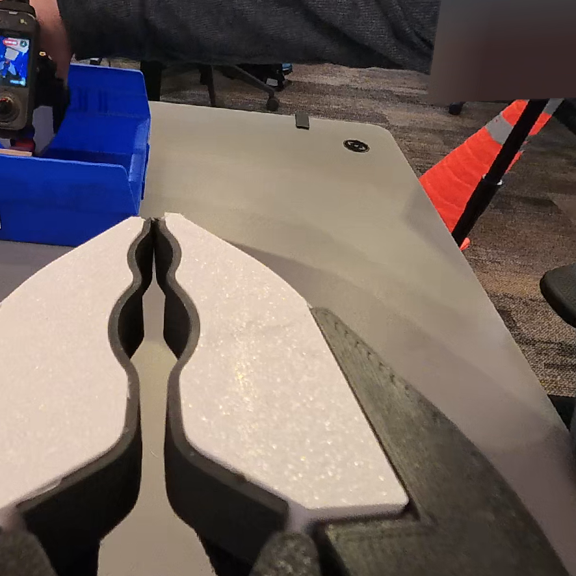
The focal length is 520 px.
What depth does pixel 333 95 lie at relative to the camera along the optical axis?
284.7 centimetres

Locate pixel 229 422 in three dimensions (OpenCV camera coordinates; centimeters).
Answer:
(-0.9, 1.9, 7.5)

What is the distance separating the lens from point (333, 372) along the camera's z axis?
0.087 metres

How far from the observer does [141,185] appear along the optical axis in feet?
1.702

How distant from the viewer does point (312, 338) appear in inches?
3.63

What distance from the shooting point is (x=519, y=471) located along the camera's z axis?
430 millimetres

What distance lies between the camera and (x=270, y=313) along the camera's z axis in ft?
0.314

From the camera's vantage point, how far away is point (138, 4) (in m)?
0.448

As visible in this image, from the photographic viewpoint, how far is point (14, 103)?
397mm

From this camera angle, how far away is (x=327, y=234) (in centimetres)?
59.0

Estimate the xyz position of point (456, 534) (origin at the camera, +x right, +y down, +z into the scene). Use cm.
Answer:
(1.8, 2.8, 6.9)

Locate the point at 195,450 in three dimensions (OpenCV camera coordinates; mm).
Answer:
(-13, 21, 70)
